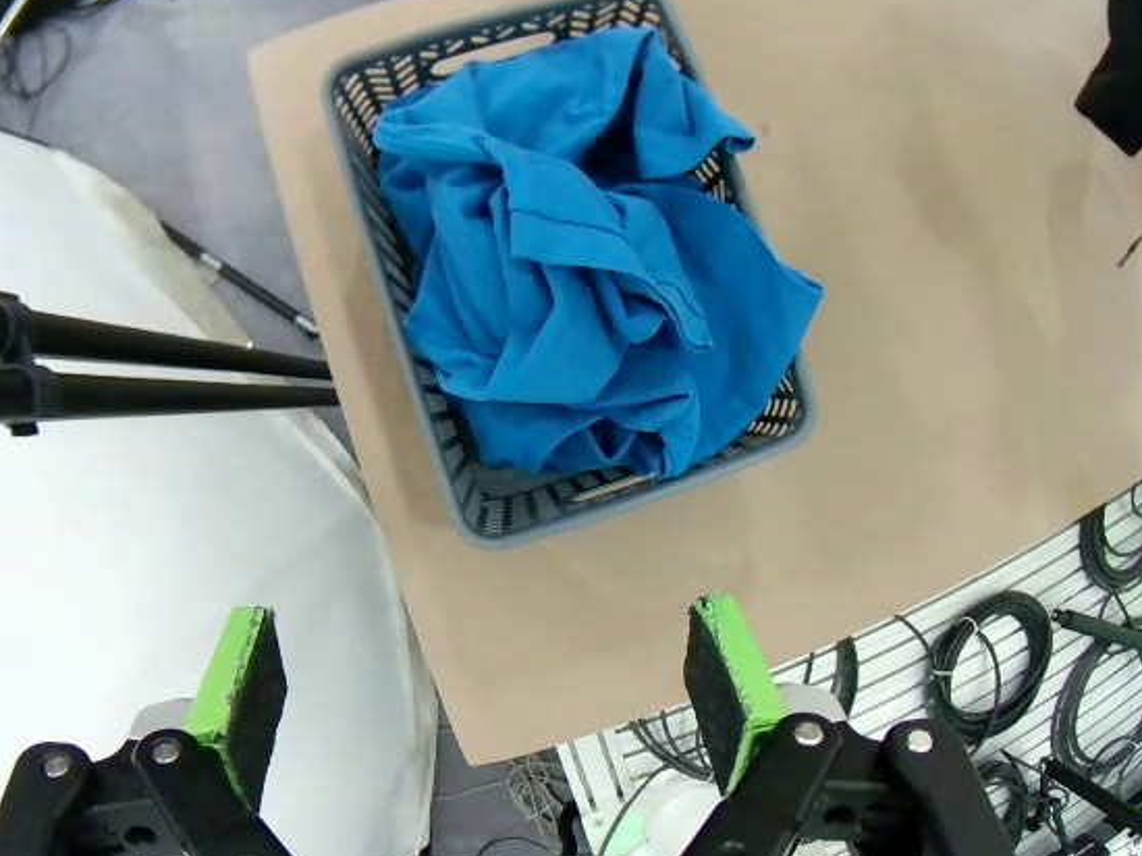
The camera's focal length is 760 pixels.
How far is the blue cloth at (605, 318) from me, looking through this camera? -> Around 382 mm.
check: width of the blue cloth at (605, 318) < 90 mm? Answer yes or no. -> No.
